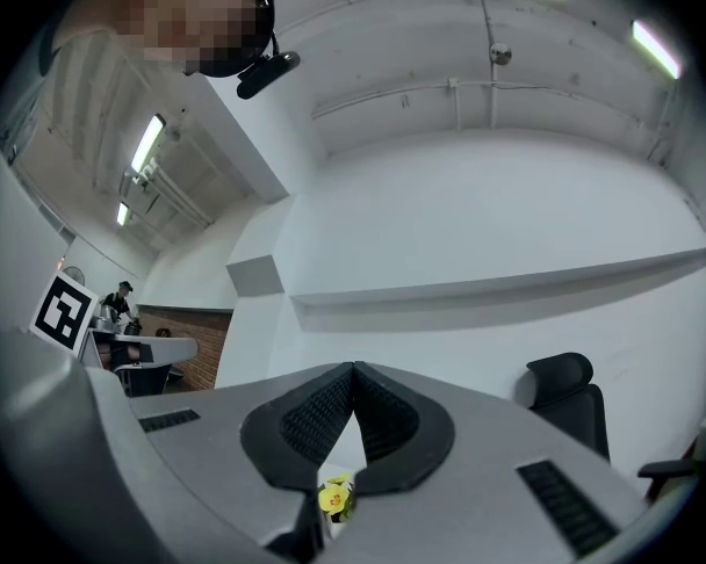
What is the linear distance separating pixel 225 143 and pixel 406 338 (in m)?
1.43

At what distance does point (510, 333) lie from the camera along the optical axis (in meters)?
0.58

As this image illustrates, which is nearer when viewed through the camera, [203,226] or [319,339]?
[319,339]

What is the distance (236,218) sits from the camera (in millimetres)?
1828

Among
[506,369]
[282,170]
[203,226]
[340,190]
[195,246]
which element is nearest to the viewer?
[506,369]

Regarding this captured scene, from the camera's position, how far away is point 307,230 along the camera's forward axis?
3.530 feet

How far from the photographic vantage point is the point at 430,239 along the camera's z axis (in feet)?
2.44

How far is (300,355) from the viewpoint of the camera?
0.86 metres

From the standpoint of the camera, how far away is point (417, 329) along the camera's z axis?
0.74 metres

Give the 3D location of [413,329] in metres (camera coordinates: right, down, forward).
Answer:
(0.270, 0.210, 0.745)

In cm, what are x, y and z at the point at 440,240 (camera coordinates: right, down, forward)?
(39.1, -18.3, 72.2)

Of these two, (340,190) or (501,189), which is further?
(340,190)

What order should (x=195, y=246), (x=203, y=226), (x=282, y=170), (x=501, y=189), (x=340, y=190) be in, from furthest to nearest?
1. (x=203, y=226)
2. (x=195, y=246)
3. (x=340, y=190)
4. (x=282, y=170)
5. (x=501, y=189)

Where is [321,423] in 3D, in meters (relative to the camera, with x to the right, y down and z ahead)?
(-0.016, 0.071, 0.074)

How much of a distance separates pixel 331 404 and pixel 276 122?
1.53 m

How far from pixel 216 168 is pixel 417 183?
253.8 centimetres

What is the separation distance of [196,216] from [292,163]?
2.32 meters

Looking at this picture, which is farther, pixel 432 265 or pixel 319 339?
pixel 319 339

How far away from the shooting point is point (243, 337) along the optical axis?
812 mm

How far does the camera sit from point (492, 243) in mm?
629

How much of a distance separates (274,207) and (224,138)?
52.7 cm

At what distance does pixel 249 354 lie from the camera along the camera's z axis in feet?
2.45

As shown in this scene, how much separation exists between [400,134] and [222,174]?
2304 millimetres
